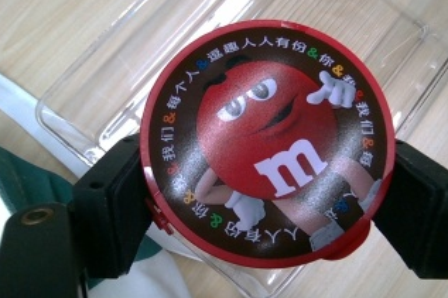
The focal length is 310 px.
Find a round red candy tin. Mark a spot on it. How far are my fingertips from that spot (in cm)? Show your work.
Where the fingertips would meet: pixel (266, 158), depth: about 11.2 cm
Round red candy tin: pixel (266, 134), depth: about 8.3 cm
Forward = object depth - fingertip depth = 8.3 - 11.2 = -2.9 cm
Right of the fingertips: about -0.2 cm
Down from the fingertips: about -0.7 cm
Total distance = sqrt(forward^2 + right^2 + down^2) = sqrt((-2.9)^2 + (-0.2)^2 + (-0.7)^2) = 3.0 cm
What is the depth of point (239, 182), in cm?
8.2
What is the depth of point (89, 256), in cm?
7.4
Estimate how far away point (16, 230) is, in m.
0.063
